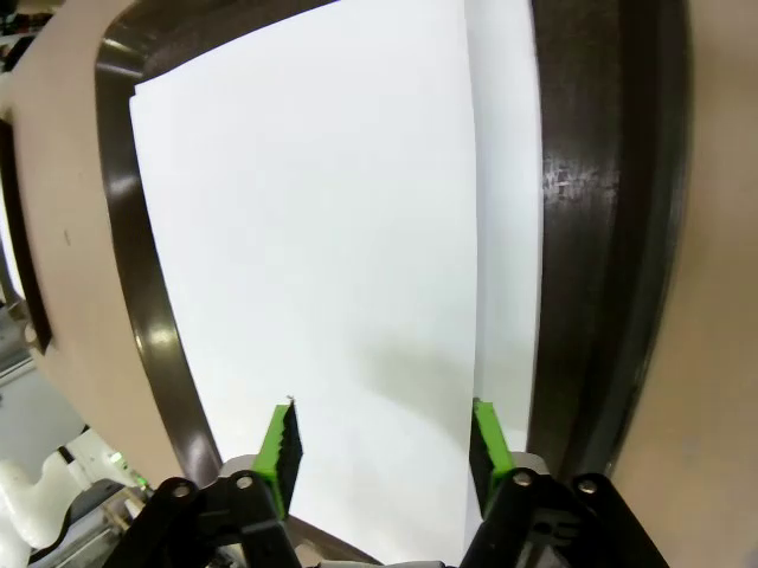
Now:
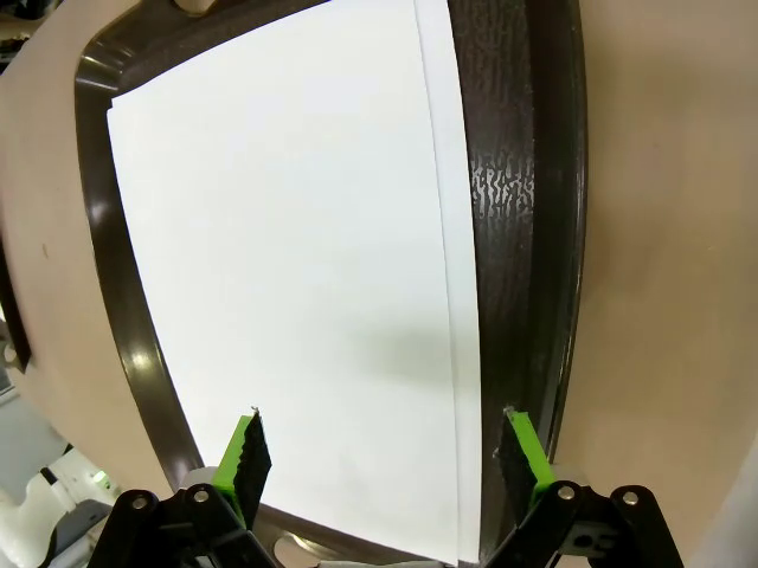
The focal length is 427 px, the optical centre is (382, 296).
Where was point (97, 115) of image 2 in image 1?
[119, 102]
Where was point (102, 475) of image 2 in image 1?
[119, 456]
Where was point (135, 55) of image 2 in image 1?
[162, 37]
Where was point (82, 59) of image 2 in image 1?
[103, 43]
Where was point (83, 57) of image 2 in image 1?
[104, 40]
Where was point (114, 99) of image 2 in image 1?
[137, 86]
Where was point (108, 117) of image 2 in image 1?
[131, 105]
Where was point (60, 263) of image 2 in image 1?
[82, 250]
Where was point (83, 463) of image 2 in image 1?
[100, 443]
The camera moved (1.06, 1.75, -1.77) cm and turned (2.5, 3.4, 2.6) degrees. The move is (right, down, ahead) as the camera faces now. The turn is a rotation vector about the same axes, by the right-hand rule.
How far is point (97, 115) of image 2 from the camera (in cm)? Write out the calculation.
Same point in image 1: (119, 102)
Lens distortion: too large to triangulate
Estimated depth ≈ 21.5 cm
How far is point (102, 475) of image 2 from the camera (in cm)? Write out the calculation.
Same point in image 1: (119, 456)
Lens distortion: too large to triangulate
Estimated depth ≈ 76.0 cm
